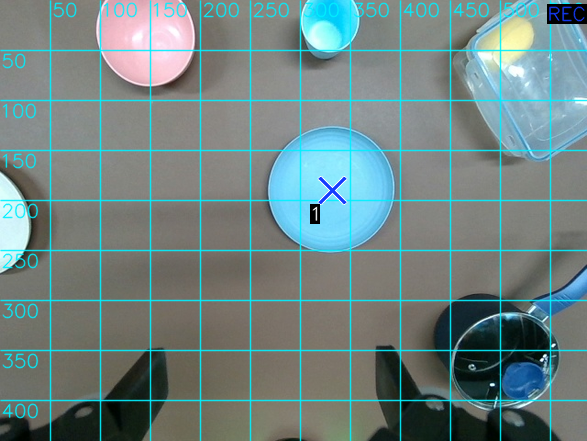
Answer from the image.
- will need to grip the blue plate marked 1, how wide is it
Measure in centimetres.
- 20.2 centimetres wide.
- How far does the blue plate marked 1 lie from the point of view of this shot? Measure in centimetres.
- Roughly 57.6 centimetres from the viewpoint.
